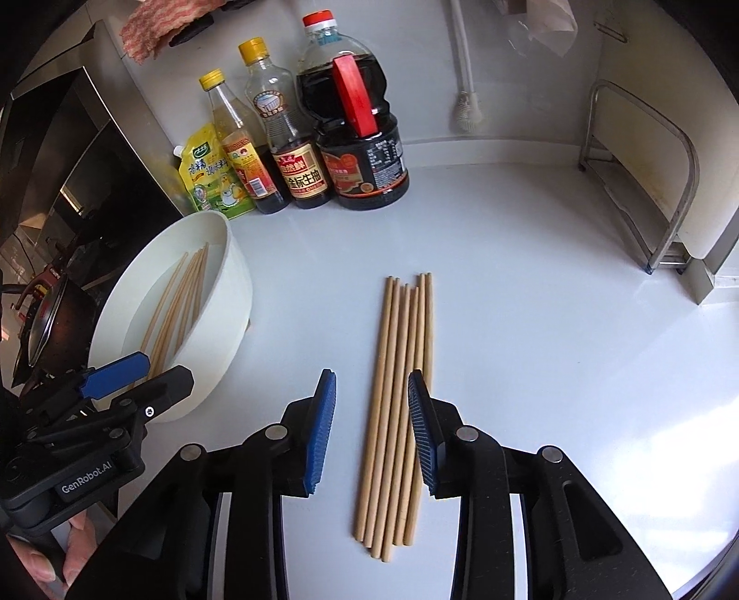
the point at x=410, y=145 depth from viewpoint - 35.3 centimetres
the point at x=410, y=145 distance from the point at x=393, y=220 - 13.6 centimetres
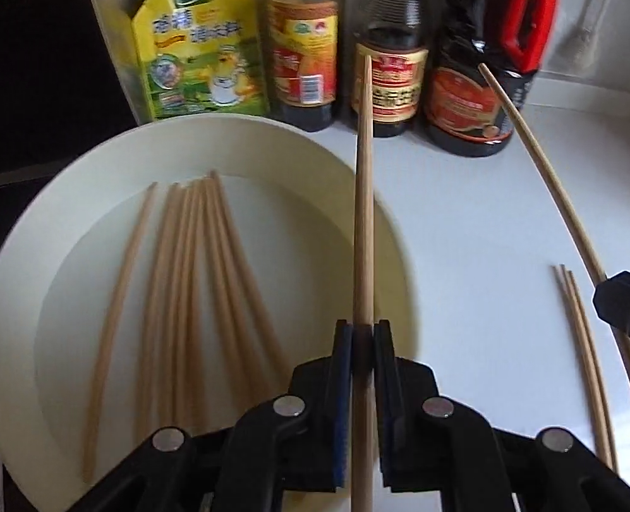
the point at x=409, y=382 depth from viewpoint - 9.0 centimetres
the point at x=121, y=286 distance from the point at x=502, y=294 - 28.6 centimetres
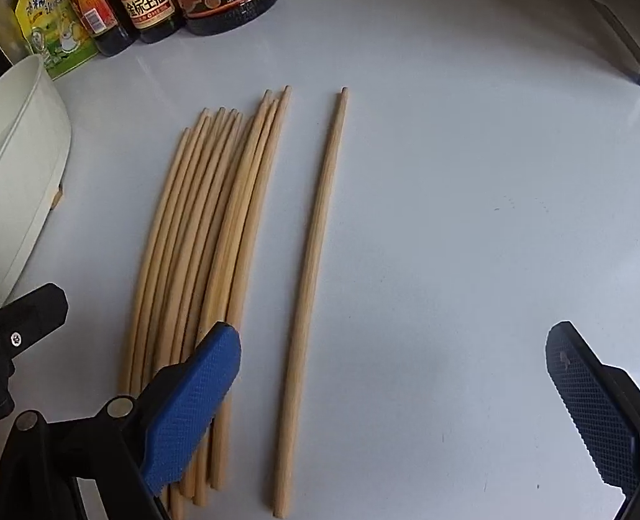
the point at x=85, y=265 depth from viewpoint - 22.9 centimetres
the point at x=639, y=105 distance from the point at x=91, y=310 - 38.3 centimetres
